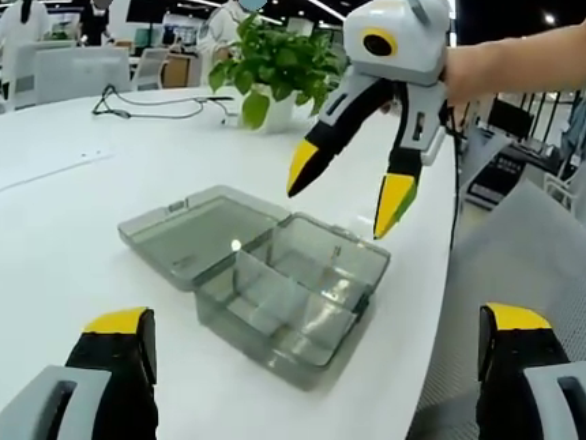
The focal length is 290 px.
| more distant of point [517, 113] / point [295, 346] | point [517, 113] |
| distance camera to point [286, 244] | 319 mm |
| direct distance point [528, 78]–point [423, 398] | 333 mm |
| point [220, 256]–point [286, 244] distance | 84 mm |
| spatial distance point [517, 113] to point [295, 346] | 3580 mm |
